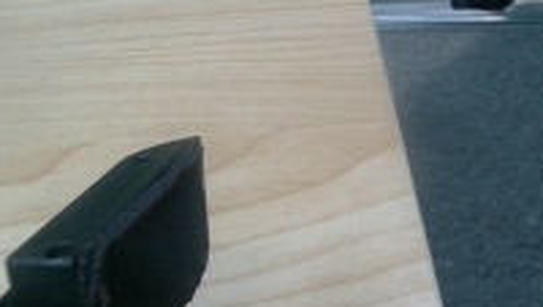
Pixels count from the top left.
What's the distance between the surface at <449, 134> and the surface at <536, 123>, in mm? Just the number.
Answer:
165
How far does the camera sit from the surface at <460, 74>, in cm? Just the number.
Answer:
111.3
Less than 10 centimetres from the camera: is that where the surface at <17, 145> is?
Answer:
no
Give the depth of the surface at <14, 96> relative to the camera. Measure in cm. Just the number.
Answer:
19.6
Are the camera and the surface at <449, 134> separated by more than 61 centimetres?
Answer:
yes
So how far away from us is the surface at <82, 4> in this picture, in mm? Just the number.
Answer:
233
